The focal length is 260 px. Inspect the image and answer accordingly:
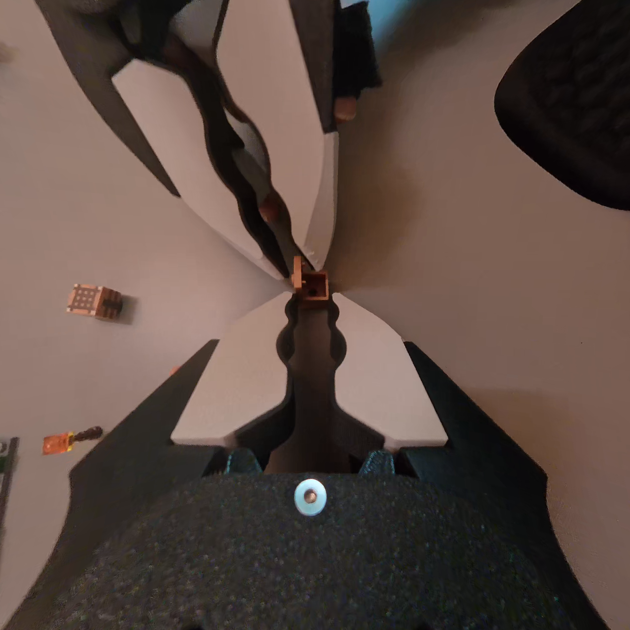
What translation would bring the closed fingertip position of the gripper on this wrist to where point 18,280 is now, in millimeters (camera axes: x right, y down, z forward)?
(-175, -12, 14)

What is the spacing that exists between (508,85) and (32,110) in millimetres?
315

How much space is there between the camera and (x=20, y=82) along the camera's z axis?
0.19 meters

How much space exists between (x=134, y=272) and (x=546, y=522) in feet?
0.64

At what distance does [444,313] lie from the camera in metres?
0.15

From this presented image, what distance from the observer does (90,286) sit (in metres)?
0.14

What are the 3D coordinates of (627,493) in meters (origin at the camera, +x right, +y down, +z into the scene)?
(0.147, 0.084, 0.124)

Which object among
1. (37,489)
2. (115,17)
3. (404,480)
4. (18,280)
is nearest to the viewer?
(404,480)

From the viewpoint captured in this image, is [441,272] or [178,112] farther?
[441,272]

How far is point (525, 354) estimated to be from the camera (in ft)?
0.46

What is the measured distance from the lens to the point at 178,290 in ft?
0.50

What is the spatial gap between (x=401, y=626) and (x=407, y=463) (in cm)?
2.7

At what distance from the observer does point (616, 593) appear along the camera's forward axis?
0.12m

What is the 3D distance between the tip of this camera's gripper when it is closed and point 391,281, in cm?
4.6

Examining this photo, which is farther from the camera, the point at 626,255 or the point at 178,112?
the point at 626,255

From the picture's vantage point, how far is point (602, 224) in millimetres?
152

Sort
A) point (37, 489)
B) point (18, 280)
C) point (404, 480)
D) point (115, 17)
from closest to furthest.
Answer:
point (404, 480)
point (115, 17)
point (37, 489)
point (18, 280)

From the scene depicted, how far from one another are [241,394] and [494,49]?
0.888 feet

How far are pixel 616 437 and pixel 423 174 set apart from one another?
0.17 m

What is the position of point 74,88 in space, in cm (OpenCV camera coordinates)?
(-16.9, -15.9, 18.6)

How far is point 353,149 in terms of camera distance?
0.17 m

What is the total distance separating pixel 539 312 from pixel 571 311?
1.7 centimetres

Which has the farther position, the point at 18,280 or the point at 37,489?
the point at 18,280

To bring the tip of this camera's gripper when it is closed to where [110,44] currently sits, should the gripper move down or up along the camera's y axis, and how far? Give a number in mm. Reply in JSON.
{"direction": "up", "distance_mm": 79}

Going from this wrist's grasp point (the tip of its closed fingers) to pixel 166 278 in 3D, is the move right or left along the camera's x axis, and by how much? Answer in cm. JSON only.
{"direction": "left", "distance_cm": 8.6}

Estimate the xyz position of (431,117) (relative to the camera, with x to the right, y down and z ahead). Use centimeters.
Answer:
(7.6, -12.8, 17.1)

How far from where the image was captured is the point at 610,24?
0.514ft
